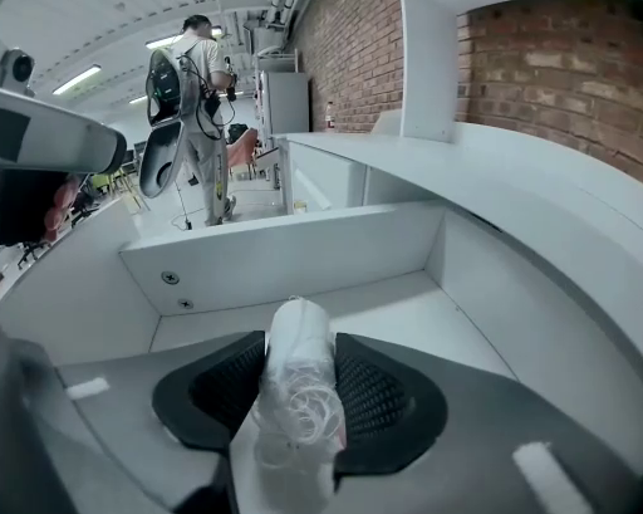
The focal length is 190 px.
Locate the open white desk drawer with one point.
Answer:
[405,306]

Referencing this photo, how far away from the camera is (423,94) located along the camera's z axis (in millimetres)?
446

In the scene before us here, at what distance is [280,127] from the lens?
6.803ft

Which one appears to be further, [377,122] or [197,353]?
[377,122]

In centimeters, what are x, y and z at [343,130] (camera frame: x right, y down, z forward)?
(21.1, -110.6, 146.7)

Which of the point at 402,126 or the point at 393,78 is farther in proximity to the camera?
the point at 393,78

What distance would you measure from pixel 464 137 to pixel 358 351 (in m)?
0.779

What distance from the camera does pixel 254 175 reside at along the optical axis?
3.224 m

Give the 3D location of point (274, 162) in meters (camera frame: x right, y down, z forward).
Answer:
(-0.462, -0.944, 1.728)

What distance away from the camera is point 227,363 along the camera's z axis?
62 millimetres

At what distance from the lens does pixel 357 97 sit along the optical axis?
1.131 metres

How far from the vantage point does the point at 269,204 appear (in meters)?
2.126

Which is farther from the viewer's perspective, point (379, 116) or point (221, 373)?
point (379, 116)

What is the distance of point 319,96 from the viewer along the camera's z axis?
1.742 meters

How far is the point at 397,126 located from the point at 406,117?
44.2 cm

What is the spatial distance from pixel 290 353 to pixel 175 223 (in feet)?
7.635

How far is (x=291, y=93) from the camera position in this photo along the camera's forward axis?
6.091 ft
